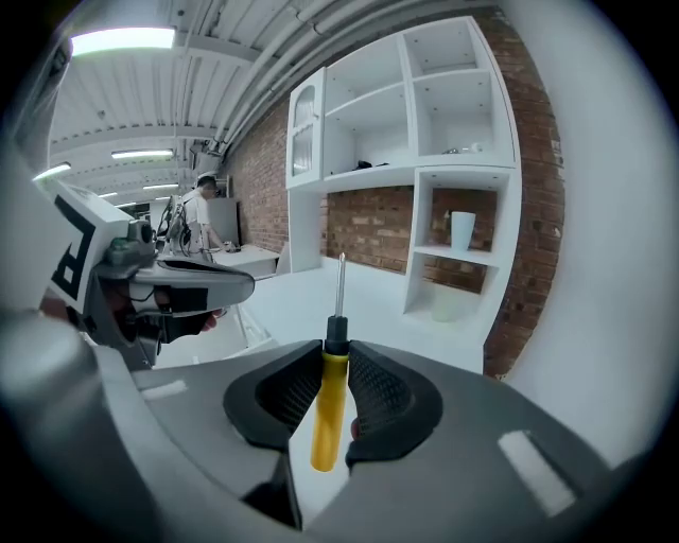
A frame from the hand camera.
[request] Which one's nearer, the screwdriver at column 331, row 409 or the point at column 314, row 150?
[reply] the screwdriver at column 331, row 409
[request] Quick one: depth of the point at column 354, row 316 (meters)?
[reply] 0.569 meters
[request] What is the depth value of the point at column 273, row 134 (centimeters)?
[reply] 141.5 centimeters
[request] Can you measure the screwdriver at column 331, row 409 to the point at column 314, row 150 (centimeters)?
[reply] 86.9 centimeters
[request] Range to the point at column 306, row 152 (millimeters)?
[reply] 705 millimeters
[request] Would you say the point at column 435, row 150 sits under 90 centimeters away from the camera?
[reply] yes
